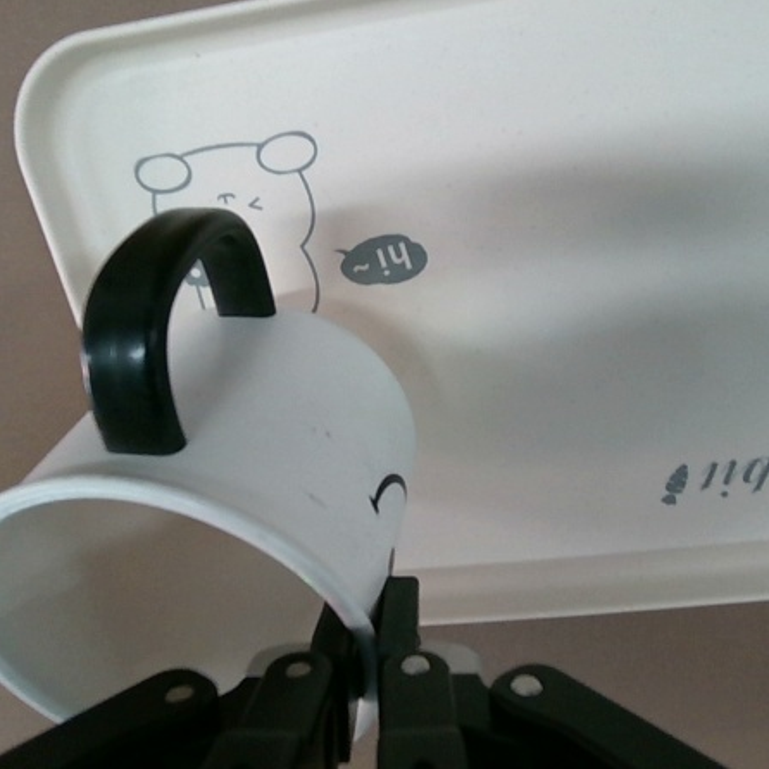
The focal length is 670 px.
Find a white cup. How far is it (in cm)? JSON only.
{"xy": [157, 549], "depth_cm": 18.4}
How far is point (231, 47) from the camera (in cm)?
19.5
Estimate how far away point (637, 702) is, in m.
0.28
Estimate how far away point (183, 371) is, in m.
0.14
